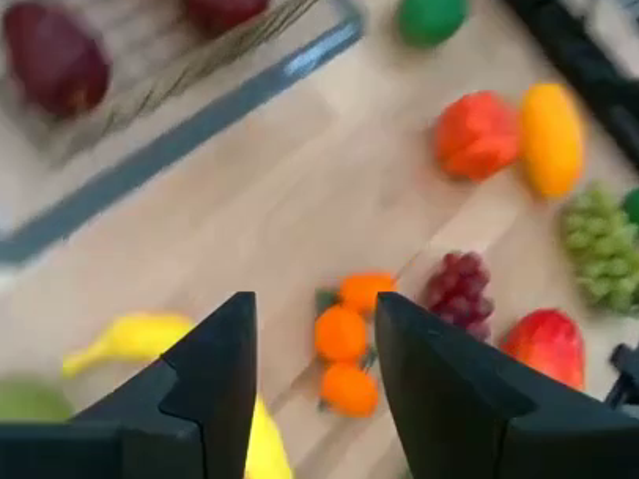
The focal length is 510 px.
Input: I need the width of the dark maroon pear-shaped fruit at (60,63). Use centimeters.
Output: 5.7 cm
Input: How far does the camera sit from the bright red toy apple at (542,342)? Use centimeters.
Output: 42.5 cm
